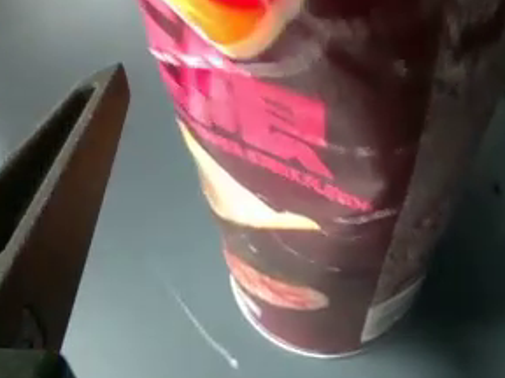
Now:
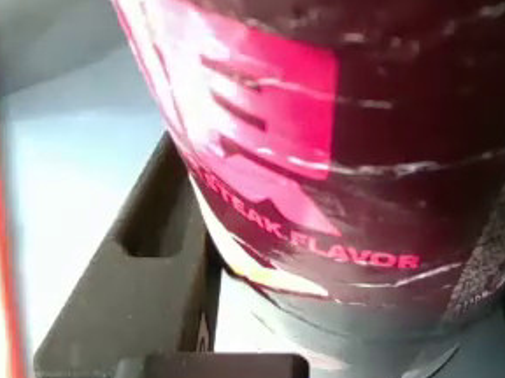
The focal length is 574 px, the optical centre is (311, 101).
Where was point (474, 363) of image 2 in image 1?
out of view
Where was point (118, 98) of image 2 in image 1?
out of view
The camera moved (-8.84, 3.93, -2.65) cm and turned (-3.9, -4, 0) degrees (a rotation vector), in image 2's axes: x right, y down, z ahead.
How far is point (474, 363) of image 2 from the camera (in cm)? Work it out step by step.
In image 1: out of view, so can't triangulate
Estimated depth ≈ 18.4 cm
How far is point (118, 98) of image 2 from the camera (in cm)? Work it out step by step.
In image 1: out of view, so can't triangulate
Estimated depth ≈ 25.4 cm
